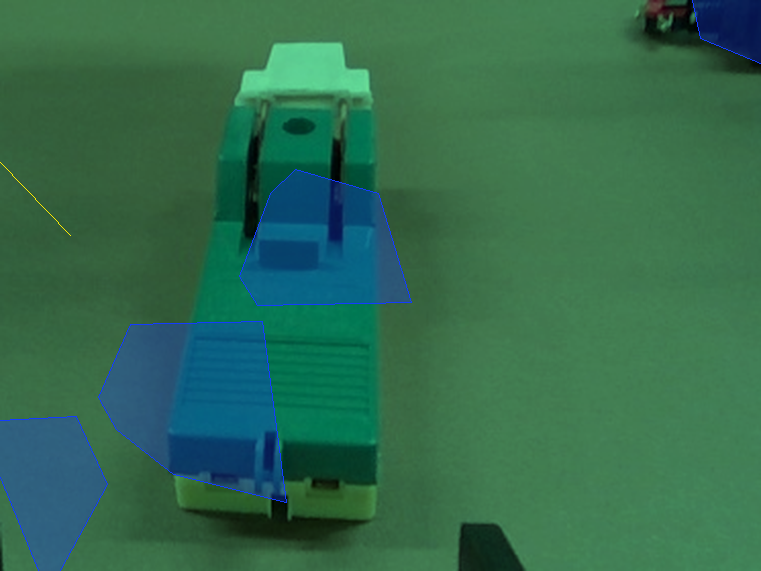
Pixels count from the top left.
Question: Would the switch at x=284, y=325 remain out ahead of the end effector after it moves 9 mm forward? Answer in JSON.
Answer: {"result": true}

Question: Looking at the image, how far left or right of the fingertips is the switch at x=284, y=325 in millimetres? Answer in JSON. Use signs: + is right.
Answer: {"right_mm": 11}

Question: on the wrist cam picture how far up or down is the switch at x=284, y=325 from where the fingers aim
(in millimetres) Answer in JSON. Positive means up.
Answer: {"up_mm": 48}

